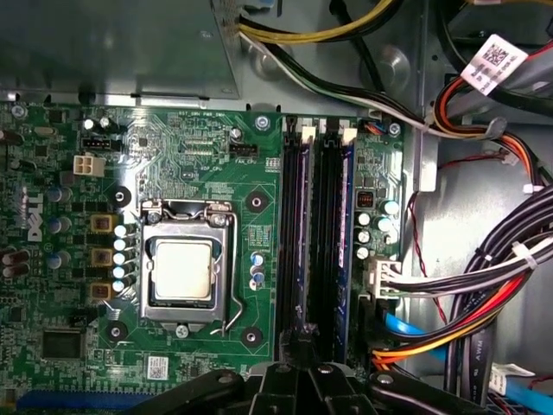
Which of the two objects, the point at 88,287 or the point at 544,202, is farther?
the point at 88,287

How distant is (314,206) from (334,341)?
2.86 inches

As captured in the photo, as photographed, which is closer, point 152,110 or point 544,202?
point 544,202

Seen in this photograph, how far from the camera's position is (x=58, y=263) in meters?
0.180

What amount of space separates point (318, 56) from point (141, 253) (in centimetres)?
15.0

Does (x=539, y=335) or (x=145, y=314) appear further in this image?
(x=539, y=335)

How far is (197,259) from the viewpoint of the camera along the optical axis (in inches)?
7.23

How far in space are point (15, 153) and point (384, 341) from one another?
219 millimetres

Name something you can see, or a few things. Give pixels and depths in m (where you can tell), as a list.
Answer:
- silver processor socket (186,268): 0.184 m
- cables (483,286)
- near-identical dark stick (345,234): 0.169 m

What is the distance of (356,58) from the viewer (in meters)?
0.199

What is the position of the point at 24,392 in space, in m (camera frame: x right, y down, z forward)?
(-0.140, 0.101, 0.189)

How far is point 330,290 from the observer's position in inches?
7.19

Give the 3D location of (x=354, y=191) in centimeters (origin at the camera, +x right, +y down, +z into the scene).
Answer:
(3.8, -1.0, 16.5)

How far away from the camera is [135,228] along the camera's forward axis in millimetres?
187

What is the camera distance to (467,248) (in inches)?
8.19

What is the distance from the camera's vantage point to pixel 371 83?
199 millimetres

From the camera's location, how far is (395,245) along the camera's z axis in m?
0.190

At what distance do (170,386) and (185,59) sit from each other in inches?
6.69
